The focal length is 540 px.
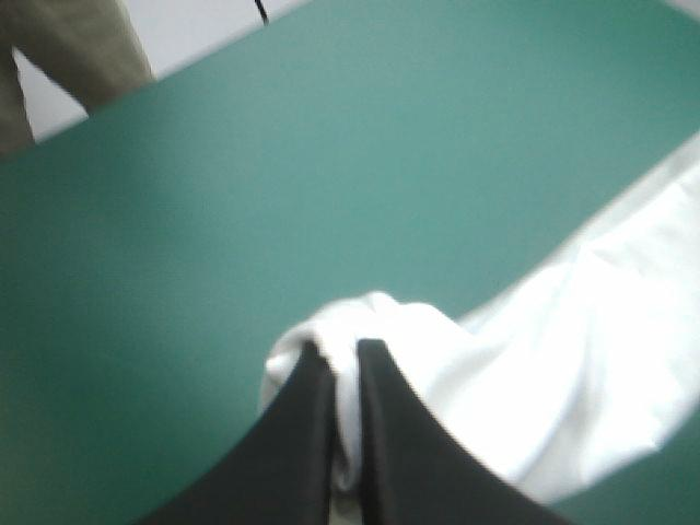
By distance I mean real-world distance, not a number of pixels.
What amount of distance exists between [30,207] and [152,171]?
0.125m

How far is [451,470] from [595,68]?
2.209 feet

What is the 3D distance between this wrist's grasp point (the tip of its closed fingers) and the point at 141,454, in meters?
0.378

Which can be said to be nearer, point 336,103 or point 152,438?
point 152,438

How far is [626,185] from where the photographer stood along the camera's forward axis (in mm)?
555

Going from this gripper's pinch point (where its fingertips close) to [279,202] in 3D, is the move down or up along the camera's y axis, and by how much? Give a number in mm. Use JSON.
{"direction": "up", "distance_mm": 65}

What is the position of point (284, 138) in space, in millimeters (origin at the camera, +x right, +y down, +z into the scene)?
(-67, -108, 599)

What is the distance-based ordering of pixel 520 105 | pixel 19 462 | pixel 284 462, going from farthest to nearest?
pixel 520 105
pixel 19 462
pixel 284 462

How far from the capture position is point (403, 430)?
80 mm

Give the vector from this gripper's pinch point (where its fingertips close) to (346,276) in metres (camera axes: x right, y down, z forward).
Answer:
(-0.001, 0.007, 0.390)

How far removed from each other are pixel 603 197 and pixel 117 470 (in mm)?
505

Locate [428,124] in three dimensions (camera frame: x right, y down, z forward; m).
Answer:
(0.092, -0.125, 0.607)

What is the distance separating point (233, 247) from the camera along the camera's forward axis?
1.738 feet

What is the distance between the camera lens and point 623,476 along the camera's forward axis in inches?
16.58

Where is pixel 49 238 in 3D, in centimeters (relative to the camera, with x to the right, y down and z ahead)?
(-29.2, 0.3, 54.0)

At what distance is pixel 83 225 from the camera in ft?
1.792

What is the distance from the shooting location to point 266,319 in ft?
1.604

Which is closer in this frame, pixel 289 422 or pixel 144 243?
pixel 289 422

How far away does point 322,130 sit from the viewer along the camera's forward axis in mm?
605

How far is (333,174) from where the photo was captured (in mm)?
574

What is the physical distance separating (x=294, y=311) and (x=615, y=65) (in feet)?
1.563

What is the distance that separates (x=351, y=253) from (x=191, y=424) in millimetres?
206

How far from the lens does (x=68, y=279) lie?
1.692 feet

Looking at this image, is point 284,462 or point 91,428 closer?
point 284,462

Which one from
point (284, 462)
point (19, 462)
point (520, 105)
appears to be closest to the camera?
point (284, 462)

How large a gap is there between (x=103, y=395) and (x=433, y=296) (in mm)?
296

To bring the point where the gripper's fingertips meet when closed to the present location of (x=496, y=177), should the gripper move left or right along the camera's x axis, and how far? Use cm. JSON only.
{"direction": "right", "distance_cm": 15.5}
